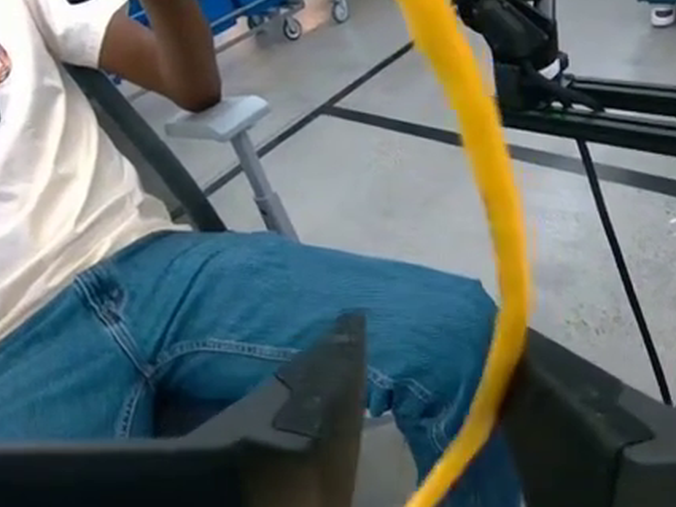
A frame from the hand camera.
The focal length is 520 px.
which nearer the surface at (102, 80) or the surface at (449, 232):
the surface at (102, 80)
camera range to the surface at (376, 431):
1.134m
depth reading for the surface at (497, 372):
0.093m
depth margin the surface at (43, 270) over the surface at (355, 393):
0.613m
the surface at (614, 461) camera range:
0.058m
